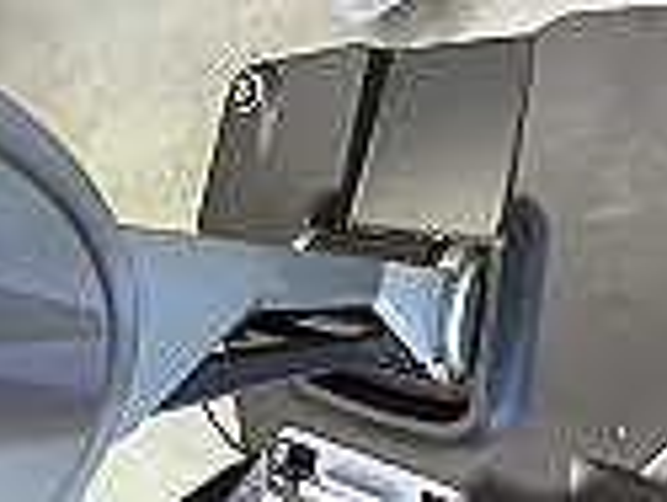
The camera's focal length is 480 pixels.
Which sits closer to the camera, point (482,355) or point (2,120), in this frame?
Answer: Point (2,120).
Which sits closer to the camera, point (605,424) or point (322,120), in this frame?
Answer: Point (605,424).
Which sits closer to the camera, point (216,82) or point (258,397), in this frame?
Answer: Point (258,397).
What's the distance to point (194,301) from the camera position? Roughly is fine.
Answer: About 190 mm.
